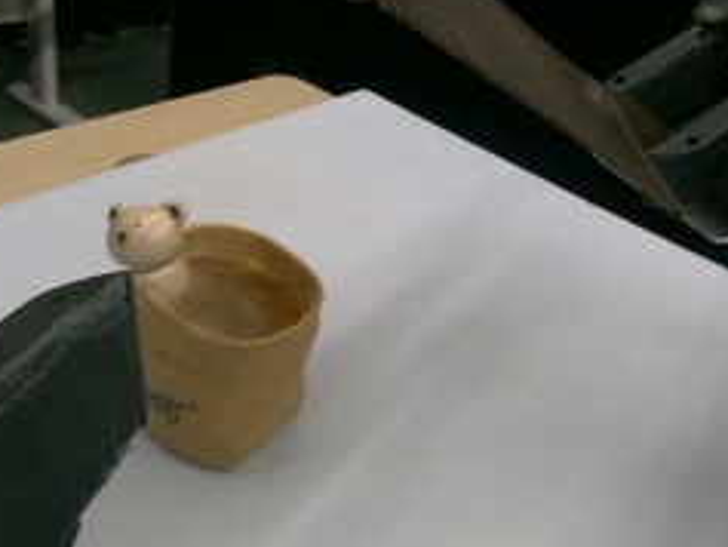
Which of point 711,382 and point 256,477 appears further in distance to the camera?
point 711,382

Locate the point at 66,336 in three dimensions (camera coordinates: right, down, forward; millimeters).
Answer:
(-32, 7, 74)

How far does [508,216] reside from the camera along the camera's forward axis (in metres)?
0.525

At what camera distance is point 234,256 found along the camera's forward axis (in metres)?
0.306

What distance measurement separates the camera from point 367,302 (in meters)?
0.405

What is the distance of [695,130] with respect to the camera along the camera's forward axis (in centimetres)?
16.7

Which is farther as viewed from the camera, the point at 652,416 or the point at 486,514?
the point at 652,416

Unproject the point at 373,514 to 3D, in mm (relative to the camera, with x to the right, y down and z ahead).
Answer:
(5, 104, 291)

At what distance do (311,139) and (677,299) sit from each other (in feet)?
1.035

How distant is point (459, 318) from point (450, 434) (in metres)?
0.094

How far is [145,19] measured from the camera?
7.748 ft

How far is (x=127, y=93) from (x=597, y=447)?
1.990 metres

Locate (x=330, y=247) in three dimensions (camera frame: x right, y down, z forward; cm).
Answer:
(-2.1, -1.8, 44.5)

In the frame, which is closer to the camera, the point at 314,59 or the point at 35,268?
the point at 35,268

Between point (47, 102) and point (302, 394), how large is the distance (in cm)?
177.8

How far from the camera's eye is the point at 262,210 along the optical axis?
0.462 metres

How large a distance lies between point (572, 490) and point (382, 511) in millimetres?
99

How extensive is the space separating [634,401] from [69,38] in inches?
88.49

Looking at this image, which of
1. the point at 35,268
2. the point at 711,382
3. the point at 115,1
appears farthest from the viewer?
the point at 115,1

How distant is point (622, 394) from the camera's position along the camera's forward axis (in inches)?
15.11

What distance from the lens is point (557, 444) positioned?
34.4cm

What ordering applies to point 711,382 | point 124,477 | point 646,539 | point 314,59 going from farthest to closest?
point 314,59 → point 711,382 → point 646,539 → point 124,477

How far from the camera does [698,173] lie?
0.170 m
